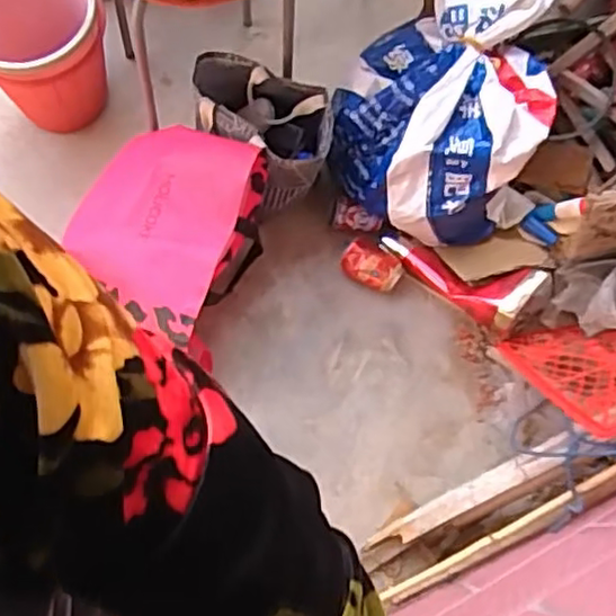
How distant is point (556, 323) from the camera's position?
1.389 metres

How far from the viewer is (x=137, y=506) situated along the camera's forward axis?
0.229m

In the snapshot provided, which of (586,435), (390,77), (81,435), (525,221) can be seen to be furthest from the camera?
(525,221)

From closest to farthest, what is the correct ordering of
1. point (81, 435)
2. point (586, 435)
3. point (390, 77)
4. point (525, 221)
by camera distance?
1. point (81, 435)
2. point (586, 435)
3. point (390, 77)
4. point (525, 221)

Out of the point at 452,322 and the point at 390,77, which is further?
the point at 452,322

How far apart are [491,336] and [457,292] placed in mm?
111

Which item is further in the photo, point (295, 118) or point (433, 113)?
point (295, 118)

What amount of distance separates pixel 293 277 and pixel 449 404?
1.236ft

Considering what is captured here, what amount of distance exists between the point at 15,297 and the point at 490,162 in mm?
1098

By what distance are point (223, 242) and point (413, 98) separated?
39.3 centimetres

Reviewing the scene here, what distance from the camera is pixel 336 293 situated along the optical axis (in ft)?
4.580

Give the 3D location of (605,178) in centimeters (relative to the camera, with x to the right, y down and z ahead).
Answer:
(52.9, -23.2, 134.7)

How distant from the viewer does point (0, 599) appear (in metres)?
0.218

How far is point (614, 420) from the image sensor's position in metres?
1.131

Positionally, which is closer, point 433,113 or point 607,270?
point 433,113

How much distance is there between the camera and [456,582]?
3.858 ft

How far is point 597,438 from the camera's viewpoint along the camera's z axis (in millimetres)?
1127

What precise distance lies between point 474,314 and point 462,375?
11.8 centimetres

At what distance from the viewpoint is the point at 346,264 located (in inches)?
53.72

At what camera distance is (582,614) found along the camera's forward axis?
30.38 inches

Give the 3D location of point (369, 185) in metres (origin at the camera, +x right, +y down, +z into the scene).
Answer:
(0.107, -0.218, 1.299)

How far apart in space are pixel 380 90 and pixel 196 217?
1.242 feet

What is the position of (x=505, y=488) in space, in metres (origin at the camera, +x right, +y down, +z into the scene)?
(0.312, 0.288, 1.182)
